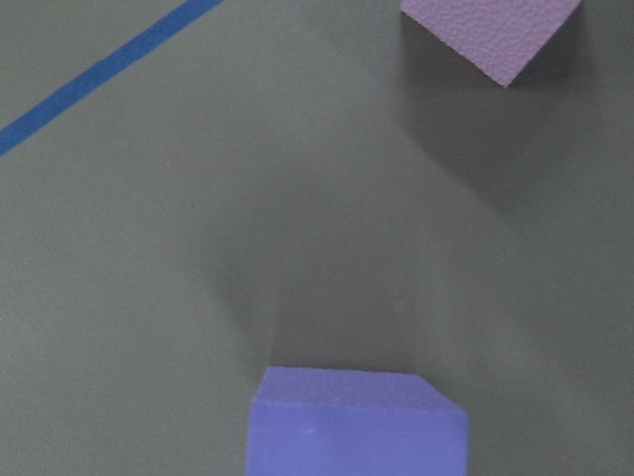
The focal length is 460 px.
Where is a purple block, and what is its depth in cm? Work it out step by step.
Position in the image: (320, 421)
Endpoints: (250, 421), (466, 421)
Apparent size = 466 − 250 = 216 px
Actual size ≈ 6.1 cm
Depth = focal length × actual size / apparent size = 460 × 6.1 / 216 = 13.0 cm
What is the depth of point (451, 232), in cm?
20.0
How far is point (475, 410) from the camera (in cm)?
19.1
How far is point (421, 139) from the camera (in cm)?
20.5
